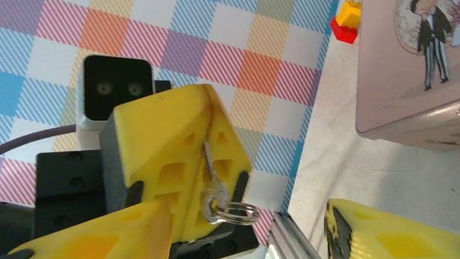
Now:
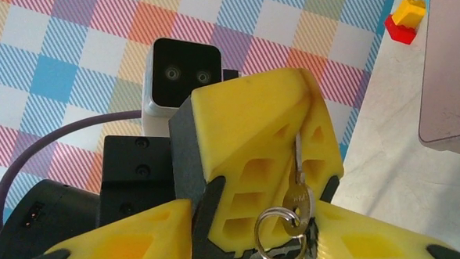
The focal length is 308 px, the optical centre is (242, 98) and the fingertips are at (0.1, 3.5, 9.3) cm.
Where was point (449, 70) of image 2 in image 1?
[377, 66]
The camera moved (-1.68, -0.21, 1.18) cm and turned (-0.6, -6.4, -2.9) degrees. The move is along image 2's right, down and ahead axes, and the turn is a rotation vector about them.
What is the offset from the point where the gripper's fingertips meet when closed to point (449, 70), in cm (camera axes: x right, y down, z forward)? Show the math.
Same point in image 1: (377, 66)
Lens distortion: small
Without the rotation = (377, 66) rotated by (0.6, 6.4, 2.9) degrees = (422, 69)
Disparity in x = 422 - 449 = -27 px
Pixels from centre = 422 - 242 = 180 px
Depth = (focal length × move right - pixels from centre × move ahead) / disparity = (308 × (-1.68) - 180 × 1.18) / (-27) = (-517.44 - 212.4) / (-27) = -729.84 / (-27) = 27.0 cm
Right of the camera ≈ 18.4 cm
Down from the camera ≈ -2.6 cm
Offset = (right, down, depth) - fingertips = (18.4, -2.6, 27.0) - (0.1, 3.5, 9.3) = (18.3, -6.1, 17.7) cm
If I closed now, would that point be between the fingertips? no
